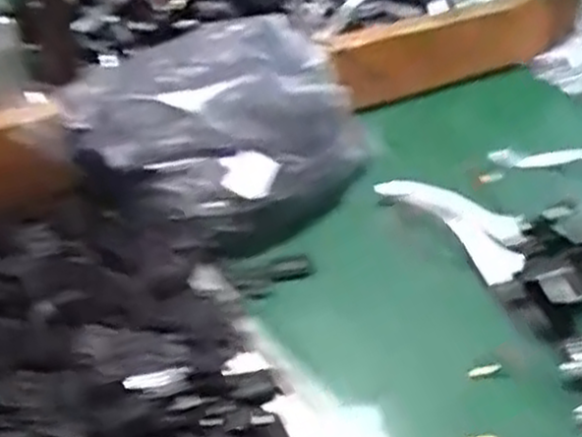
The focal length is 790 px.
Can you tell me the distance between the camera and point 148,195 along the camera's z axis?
0.667m

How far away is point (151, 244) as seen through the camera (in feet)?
2.182

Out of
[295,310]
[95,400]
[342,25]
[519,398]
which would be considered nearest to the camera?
[95,400]

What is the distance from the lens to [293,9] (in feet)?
3.473

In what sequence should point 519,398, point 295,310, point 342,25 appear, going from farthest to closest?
1. point 342,25
2. point 295,310
3. point 519,398

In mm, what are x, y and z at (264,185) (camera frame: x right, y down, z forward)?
(-23, -29, 697)

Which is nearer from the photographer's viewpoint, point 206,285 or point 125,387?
point 125,387

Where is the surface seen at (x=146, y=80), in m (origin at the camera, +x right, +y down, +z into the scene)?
(-0.128, -0.122, 0.696)

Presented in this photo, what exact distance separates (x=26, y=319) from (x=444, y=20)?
62.4cm

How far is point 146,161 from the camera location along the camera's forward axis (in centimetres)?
67.3

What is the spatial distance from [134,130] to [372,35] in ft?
1.154

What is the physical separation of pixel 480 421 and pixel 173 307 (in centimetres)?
24.5

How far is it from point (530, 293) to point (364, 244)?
147 millimetres

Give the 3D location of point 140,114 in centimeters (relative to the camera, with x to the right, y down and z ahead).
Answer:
(-13.0, -8.9, 67.4)

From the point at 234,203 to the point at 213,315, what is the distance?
116 mm

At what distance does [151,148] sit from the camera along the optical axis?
26.61 inches

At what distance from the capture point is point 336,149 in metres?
0.747

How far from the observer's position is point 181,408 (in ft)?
1.763

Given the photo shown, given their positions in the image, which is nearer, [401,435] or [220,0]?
[401,435]

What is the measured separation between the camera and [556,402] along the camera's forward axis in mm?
590

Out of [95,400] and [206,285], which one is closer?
[95,400]

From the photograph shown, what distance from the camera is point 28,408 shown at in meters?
0.539

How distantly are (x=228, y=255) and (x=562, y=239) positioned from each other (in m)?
0.290
